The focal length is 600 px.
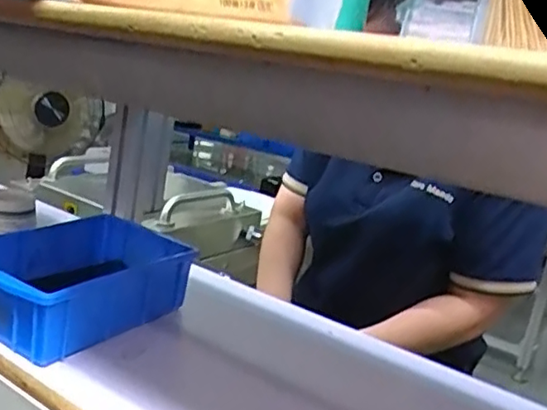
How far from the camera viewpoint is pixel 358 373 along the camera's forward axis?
0.544 metres

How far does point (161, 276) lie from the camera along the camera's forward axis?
544mm

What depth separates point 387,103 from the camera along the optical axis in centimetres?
27.0

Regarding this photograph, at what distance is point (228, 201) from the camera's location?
5.070 ft

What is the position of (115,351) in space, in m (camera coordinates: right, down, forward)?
(-0.130, 0.121, 0.489)

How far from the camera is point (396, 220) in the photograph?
2.726ft

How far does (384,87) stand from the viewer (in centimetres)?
26.6

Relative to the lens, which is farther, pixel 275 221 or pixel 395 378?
pixel 275 221

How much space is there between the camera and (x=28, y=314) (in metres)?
0.443

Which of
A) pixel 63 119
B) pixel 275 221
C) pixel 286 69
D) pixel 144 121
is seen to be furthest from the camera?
pixel 63 119

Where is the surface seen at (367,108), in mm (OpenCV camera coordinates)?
(41, -43, 275)

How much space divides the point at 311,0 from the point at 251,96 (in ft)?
0.189

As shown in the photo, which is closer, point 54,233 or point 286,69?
point 286,69

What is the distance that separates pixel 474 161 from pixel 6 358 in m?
0.363

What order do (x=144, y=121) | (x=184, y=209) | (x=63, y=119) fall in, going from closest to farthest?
(x=144, y=121)
(x=184, y=209)
(x=63, y=119)

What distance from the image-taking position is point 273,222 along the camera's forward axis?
1016 mm

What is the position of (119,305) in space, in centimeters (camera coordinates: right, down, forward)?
(-13.2, 8.6, 50.8)

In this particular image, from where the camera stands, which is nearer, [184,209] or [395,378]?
[395,378]

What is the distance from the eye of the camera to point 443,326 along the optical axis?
0.841 m

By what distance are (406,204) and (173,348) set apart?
0.436 m

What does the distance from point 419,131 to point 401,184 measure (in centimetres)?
60.9

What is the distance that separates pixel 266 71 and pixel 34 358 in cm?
29.2

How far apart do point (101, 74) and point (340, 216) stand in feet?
1.796
